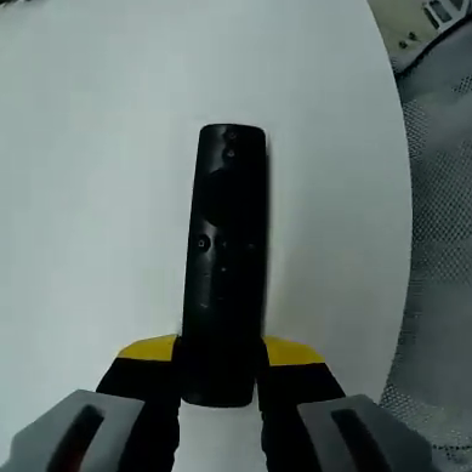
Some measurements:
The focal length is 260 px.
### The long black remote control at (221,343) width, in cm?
3.6 centimetres

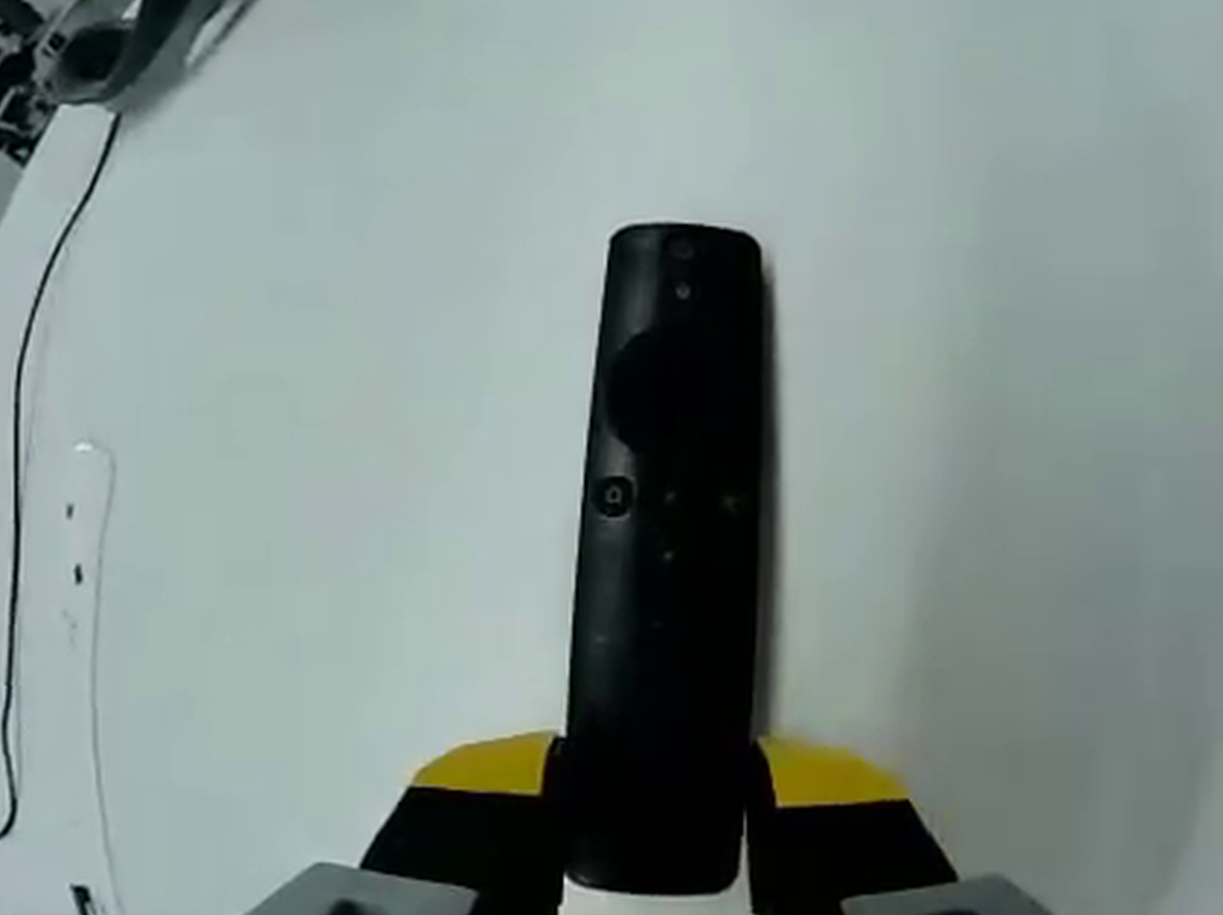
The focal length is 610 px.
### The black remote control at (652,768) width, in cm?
3.5 centimetres

